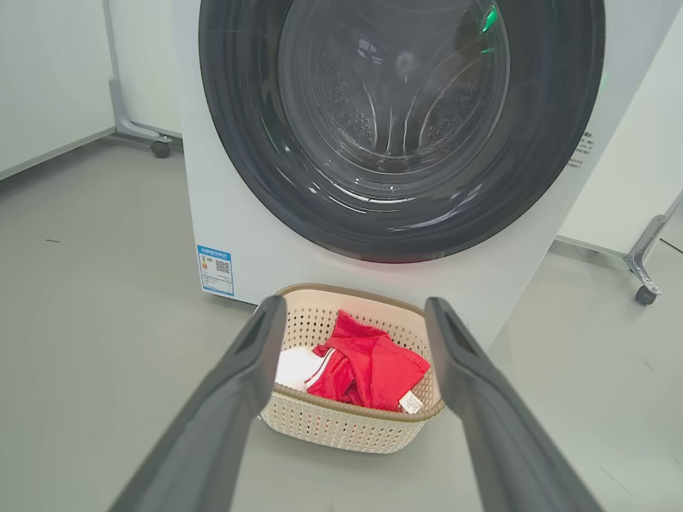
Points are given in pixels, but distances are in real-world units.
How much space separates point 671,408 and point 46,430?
0.95m

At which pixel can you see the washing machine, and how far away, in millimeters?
(241, 212), 547 millimeters

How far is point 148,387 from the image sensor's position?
0.50 metres

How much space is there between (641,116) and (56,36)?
1.42 metres

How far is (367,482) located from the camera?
0.46 meters

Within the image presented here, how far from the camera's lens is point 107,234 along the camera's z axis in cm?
73.4

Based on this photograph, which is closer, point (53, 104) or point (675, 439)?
point (675, 439)

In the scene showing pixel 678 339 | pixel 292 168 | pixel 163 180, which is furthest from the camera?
pixel 163 180

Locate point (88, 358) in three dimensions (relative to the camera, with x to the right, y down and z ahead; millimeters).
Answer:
(-367, 149, 511)

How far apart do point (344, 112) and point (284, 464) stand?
0.48 metres

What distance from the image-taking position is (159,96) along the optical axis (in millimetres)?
1091

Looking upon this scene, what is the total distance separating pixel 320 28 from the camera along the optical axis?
1.404 ft

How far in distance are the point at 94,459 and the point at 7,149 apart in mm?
825

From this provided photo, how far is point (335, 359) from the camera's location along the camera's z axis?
484mm

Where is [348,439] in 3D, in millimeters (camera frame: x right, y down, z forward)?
(10, 241, 447)

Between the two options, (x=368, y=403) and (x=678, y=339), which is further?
(x=678, y=339)

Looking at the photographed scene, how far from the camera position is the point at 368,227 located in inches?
19.23

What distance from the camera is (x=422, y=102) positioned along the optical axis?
448 mm
